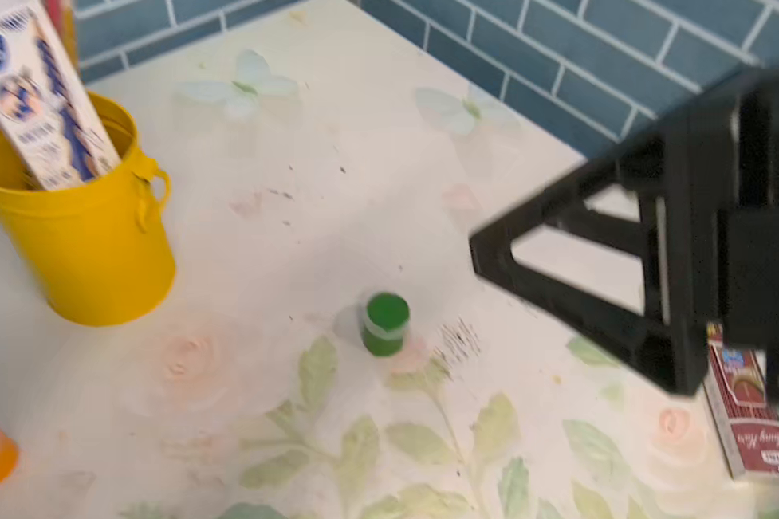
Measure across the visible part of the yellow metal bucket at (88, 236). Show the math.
Actual size ≈ 9.5 cm
Edges: (13, 244), (149, 157)
Size in pixels = √((149 - 13)² + (244 - 157)²) = 161 px
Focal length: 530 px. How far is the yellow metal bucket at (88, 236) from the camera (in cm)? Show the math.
Depth = focal length · actual size / size in pixels = 530 · 9.5 / 161 = 31.3 cm
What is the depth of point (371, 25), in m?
0.654
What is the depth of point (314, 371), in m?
0.395
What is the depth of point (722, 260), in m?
0.122
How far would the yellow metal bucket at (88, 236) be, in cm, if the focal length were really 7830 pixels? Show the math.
Depth = focal length · actual size / size in pixels = 7830 · 9.5 / 161 = 462.0 cm
